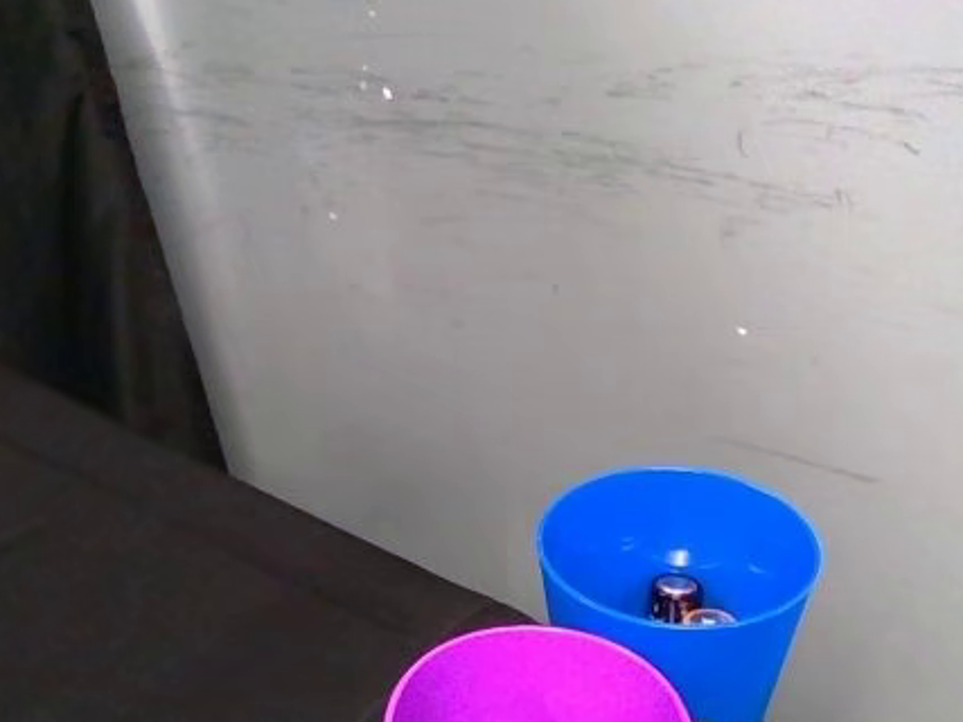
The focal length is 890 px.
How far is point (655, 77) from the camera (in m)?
0.580
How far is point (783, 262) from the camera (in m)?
0.583
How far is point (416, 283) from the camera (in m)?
0.802
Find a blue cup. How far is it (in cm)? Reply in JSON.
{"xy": [634, 526], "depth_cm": 23.2}
